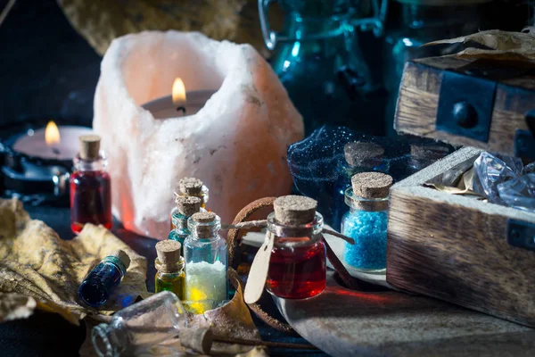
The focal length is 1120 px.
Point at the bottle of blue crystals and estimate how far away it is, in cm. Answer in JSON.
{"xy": [366, 221], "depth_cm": 44.5}
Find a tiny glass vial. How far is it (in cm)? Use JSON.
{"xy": [296, 249], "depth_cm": 42.1}
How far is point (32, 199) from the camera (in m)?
0.557
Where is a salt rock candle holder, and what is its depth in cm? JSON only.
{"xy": [196, 138], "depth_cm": 48.4}
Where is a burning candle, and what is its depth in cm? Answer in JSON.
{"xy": [52, 142], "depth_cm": 56.9}
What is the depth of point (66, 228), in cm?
53.6
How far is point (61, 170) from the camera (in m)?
0.543
